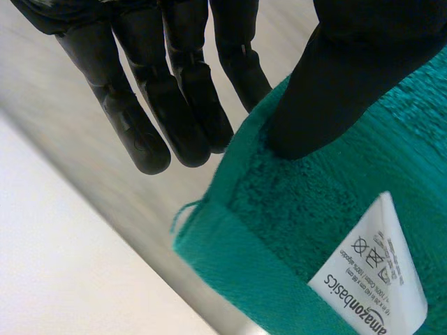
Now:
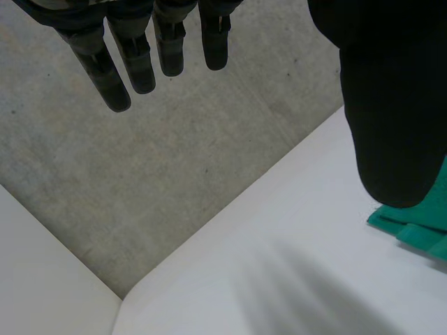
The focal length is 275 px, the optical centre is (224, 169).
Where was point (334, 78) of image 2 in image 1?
out of view
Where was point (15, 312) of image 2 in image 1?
out of view
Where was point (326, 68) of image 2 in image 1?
out of view
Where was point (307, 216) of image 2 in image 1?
out of view
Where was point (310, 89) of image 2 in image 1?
out of view
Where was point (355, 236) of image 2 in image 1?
out of view
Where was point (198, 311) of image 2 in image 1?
out of view
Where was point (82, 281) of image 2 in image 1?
out of view
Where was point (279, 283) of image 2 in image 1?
out of view
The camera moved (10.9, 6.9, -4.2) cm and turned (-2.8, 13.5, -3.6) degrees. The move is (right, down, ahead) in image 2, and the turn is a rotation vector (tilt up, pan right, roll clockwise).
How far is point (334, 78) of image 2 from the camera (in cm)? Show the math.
Same point in image 1: out of view, so can't triangulate
Estimated depth ≈ 69.8 cm
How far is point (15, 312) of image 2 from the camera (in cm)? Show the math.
Same point in image 1: out of view, so can't triangulate
Estimated depth ≈ 40.0 cm
